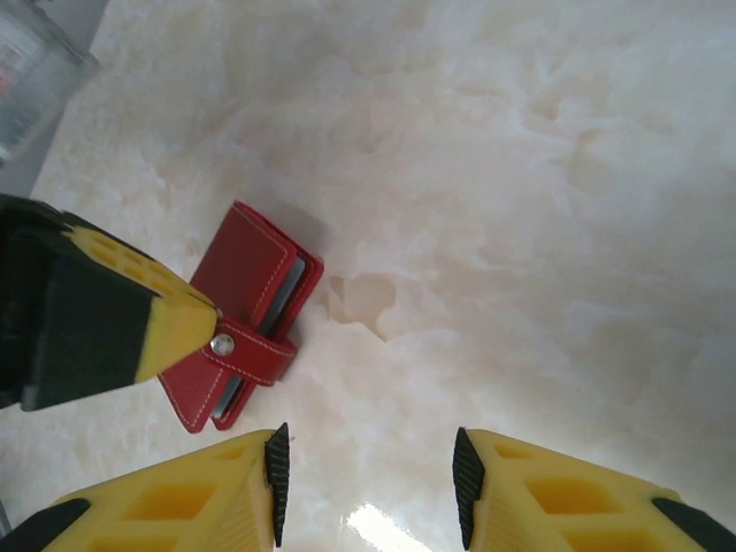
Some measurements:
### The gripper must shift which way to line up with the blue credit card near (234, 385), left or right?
left

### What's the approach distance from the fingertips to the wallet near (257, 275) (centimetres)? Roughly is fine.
13

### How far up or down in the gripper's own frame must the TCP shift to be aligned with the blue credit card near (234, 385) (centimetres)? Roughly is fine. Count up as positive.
-7

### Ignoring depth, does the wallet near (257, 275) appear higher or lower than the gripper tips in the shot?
higher

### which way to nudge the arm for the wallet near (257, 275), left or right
left

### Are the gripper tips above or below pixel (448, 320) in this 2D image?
below

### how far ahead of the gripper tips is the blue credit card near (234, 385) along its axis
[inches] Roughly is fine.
4

